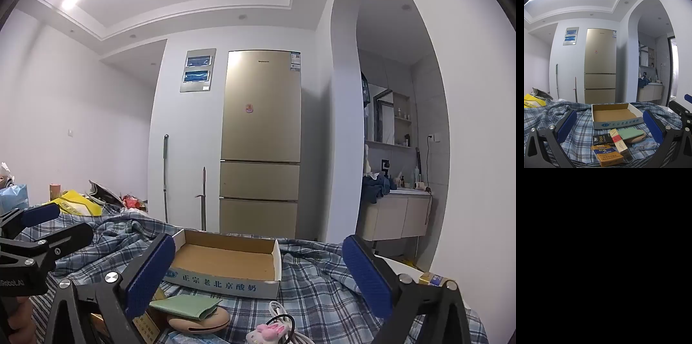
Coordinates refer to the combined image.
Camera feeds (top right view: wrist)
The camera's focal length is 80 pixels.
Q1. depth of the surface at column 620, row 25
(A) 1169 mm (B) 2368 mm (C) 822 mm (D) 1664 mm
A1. D

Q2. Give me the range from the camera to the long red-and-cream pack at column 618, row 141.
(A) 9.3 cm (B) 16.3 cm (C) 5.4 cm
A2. B

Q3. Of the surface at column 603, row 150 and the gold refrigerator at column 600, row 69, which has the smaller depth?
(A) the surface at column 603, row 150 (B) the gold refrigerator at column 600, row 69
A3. A

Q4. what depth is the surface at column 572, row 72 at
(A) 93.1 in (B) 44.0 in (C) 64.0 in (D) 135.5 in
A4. C

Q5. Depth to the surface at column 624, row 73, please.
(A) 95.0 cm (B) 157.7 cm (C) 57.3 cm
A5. B

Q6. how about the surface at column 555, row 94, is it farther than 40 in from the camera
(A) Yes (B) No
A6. A

